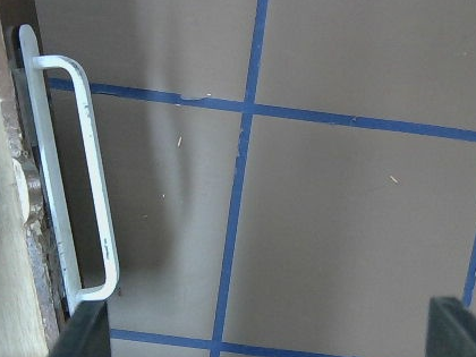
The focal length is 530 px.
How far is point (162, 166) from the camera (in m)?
0.499
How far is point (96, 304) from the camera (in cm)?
14.2
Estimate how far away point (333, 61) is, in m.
0.483
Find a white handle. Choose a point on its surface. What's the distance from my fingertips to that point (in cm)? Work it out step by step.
Where the fingertips would meet: pixel (267, 312), depth ~ 15.9 cm
White handle: pixel (34, 61), depth ~ 33.4 cm
Ahead = object depth - fingertip depth = 33.4 - 15.9 = 17.5 cm
Right of the fingertips ~ -13.4 cm
Down from the fingertips ~ -11.5 cm
Distance = sqrt(ahead**2 + right**2 + down**2) = sqrt(17.5**2 + (-13.4)**2 + (-11.5)**2) = 24.9 cm
